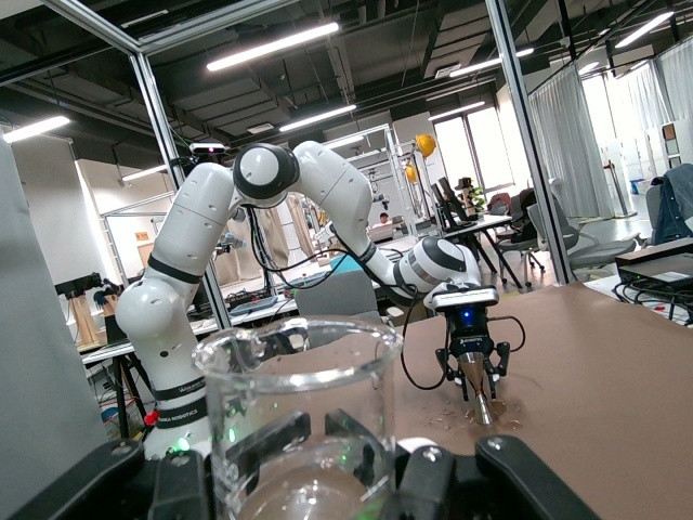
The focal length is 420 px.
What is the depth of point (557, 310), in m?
1.16
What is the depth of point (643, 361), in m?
0.78
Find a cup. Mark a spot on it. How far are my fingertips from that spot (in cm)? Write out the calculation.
Where the fingertips would meet: pixel (321, 414), depth ≈ 16.4 cm
Cup: pixel (301, 414), depth ≈ 9.3 cm
Forward = object depth - fingertip depth = 9.3 - 16.4 = -7.1 cm
Right of the fingertips ≈ 0.0 cm
Down from the fingertips ≈ -2.6 cm
Distance = √(forward² + right² + down²) = √((-7.1)² + 0.0² + (-2.6)²) = 7.6 cm
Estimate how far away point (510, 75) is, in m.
1.30
